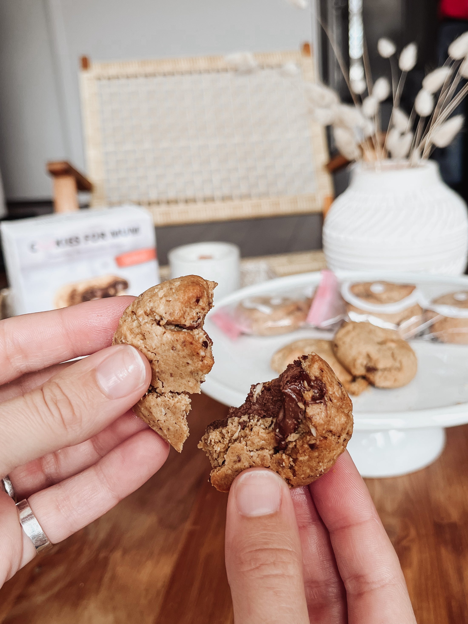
<question>Tell me if the stack of cookie on stand would slide into a 2 inches opening without touching the sides. Write 1 for yes and 0 for no.</question>
<answer>0</answer>
<question>The white candle in jar width in inches? Reply in plain English.</question>
<answer>Somewhere near 2.9 inches.</answer>
<question>The white candle in jar or the stack of cookie on stand, farther from camera? Reply in plain English.</question>
<answer>The white candle in jar is the more distant one.</answer>
